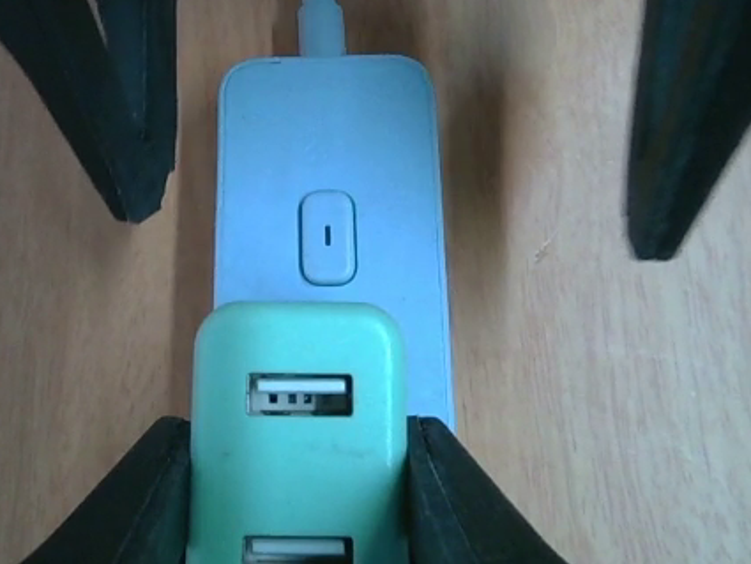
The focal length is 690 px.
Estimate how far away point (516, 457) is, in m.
0.146
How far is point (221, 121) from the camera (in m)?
0.138
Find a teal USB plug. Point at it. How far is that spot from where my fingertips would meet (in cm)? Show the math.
Where the fingertips would meet: at (301, 457), depth ≈ 9.5 cm
Teal USB plug: at (299, 430), depth ≈ 8.1 cm
Forward = object depth - fingertip depth = 8.1 - 9.5 = -1.4 cm
Right of the fingertips ≈ 0.0 cm
Down from the fingertips ≈ -0.8 cm
Total distance = √(forward² + right² + down²) = √((-1.4)² + 0.0² + (-0.8)²) = 1.6 cm
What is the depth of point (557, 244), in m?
0.155
